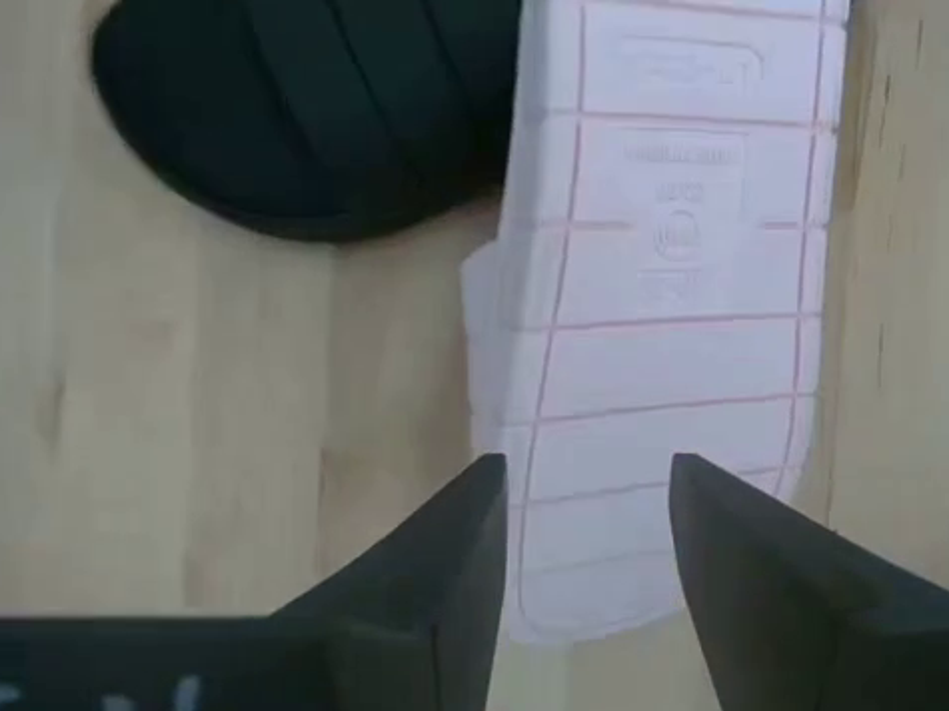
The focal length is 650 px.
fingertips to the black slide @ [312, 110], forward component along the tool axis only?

~93 millimeters

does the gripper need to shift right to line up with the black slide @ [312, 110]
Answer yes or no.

No

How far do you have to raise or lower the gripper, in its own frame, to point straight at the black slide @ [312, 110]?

Up by 58 millimeters

